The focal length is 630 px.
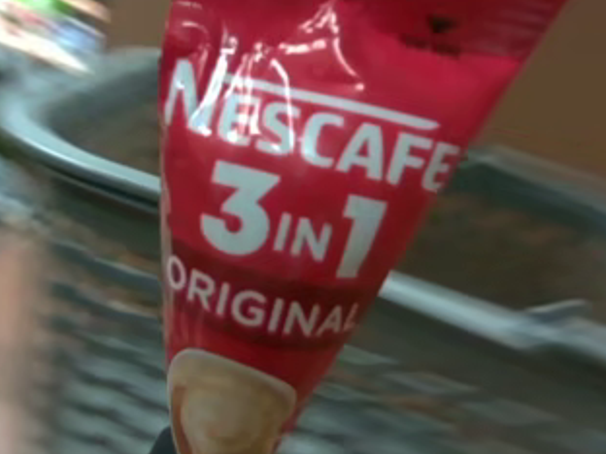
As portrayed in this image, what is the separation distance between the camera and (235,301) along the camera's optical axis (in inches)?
2.55

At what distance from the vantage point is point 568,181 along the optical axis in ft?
1.796

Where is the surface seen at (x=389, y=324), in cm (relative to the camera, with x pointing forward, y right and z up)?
(26.6, 3.4, -4.0)

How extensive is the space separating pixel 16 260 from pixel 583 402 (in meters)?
0.567

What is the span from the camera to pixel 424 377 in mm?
278

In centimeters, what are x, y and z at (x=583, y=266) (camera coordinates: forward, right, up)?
(52.3, 21.5, -3.1)

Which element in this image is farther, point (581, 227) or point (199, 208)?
point (581, 227)

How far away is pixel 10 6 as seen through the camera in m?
2.122

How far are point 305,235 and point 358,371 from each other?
229mm

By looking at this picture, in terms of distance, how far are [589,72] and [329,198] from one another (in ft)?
2.221

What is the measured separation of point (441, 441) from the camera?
0.296 m

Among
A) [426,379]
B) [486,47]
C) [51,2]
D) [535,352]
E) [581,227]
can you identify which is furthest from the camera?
[51,2]

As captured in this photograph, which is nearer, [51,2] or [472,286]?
[472,286]

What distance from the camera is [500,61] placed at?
63 millimetres

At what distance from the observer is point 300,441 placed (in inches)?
12.17

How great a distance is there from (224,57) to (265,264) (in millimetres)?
21

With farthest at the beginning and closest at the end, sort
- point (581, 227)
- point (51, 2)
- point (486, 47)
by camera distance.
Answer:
point (51, 2) → point (581, 227) → point (486, 47)

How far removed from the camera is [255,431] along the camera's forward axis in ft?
0.227

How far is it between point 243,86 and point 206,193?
0.44 inches

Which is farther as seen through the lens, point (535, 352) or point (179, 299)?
point (535, 352)

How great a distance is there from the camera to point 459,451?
0.979 feet

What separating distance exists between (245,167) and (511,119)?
67.3cm

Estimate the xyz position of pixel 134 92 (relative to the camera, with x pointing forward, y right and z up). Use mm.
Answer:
(399, -110, 88)
